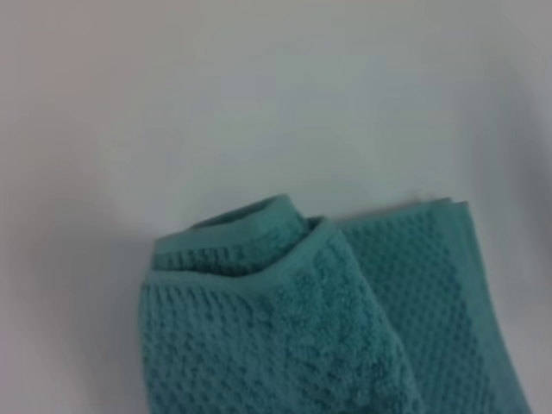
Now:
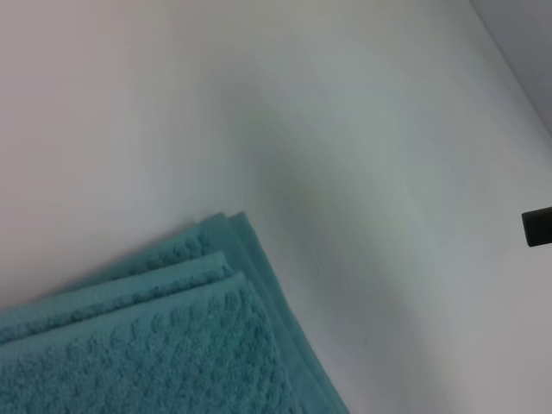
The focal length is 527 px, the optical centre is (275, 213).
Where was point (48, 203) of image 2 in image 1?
[427, 133]
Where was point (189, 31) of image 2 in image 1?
[523, 31]
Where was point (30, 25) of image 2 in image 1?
[428, 14]
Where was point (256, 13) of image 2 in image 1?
out of view
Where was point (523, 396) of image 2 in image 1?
out of view
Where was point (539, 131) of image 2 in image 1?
out of view
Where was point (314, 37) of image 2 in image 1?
out of view
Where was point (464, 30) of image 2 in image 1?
out of view
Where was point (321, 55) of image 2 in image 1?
out of view
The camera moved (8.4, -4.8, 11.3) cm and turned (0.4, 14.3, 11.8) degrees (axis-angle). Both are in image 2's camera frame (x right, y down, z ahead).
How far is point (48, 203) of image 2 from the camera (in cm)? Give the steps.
Same point in image 1: (427, 133)
Lens distortion: small
Without the rotation = (427, 133) rotated by (-0.4, -14.3, -11.8) degrees = (274, 124)
Disparity in x = 274 - 48 = 226 px
Pixels from centre = 274 - 275 = -1 px
Depth = (focal length * move right - pixels from centre * move ahead) / disparity = (527 * 8.4 - (-1) * 11.3) / 226 = (4426.8 - (-11.3)) / 226 = 4438.1 / 226 = 19.6 cm
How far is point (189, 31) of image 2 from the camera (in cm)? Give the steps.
Same point in image 1: (523, 31)
Lens distortion: small
Without the rotation = (523, 31) rotated by (-0.4, -14.3, -11.8) degrees = (339, 17)
Disparity in x = 339 - 189 = 150 px
Pixels from centre = 339 - 275 = 64 px
Depth = (focal length * move right - pixels from centre * move ahead) / disparity = (527 * 8.4 - 64 * 11.3) / 150 = (4426.8 - 723.2) / 150 = 3703.6 / 150 = 24.7 cm
